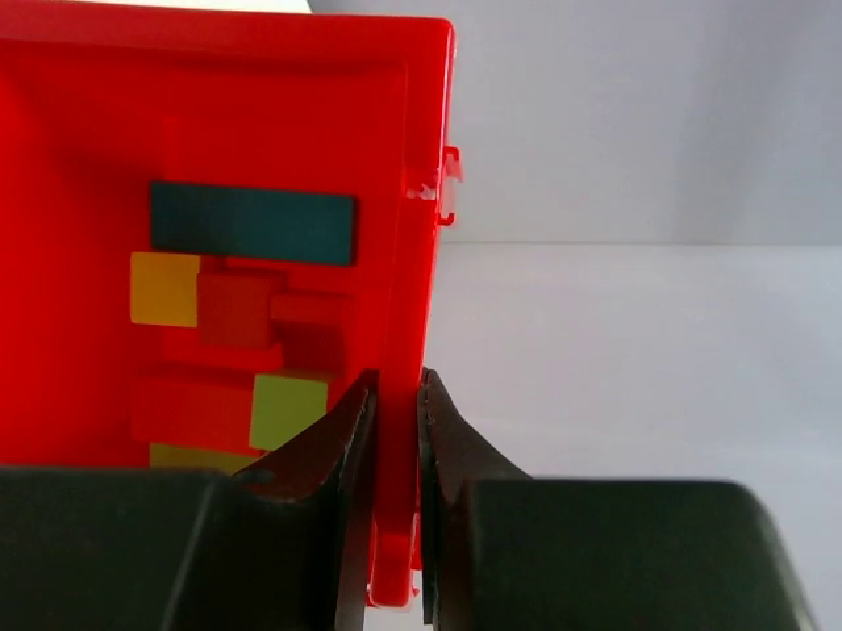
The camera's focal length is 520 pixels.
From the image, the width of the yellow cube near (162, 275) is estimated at 2.2 cm.
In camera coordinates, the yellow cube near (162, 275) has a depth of 17.9 cm.
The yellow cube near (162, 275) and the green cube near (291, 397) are 6.2 cm apart.
